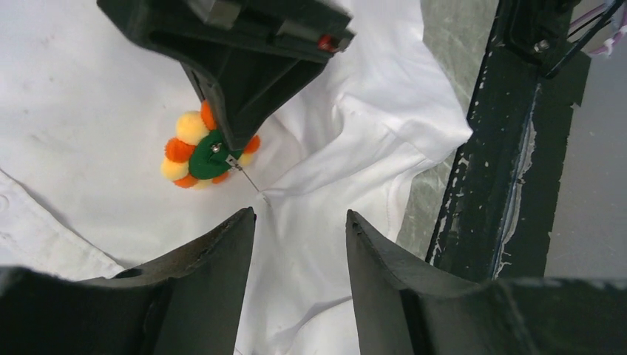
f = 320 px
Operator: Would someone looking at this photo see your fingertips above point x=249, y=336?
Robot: yes
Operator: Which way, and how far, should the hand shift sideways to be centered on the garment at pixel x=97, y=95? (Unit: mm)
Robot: 140 millimeters to the left
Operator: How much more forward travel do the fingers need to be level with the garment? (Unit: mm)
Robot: about 97 millimeters
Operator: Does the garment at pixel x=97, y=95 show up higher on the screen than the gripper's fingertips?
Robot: yes
